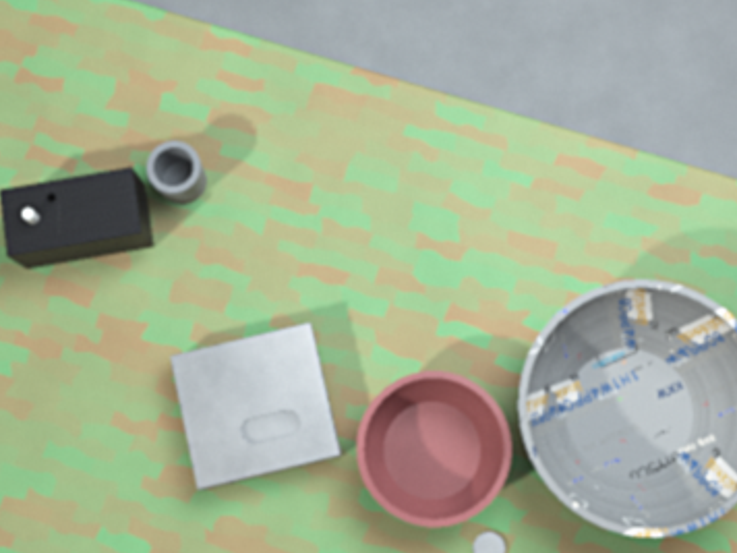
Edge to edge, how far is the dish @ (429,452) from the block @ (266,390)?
roughly 0.011 metres
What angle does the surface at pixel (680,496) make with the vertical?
roughly 33°
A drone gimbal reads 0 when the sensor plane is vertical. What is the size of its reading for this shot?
roughly 79°
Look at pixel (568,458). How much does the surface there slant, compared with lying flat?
roughly 53°
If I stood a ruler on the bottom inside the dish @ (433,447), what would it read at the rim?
roughly 0.032 metres
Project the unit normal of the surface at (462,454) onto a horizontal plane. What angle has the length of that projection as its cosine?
roughly 90°
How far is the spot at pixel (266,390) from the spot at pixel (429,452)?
roughly 0.102 metres
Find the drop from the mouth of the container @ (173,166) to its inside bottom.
roughly 0.029 metres
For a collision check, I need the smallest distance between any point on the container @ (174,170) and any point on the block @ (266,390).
roughly 0.091 metres
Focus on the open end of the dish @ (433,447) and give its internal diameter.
roughly 0.078 metres
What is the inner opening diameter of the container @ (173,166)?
roughly 0.024 metres
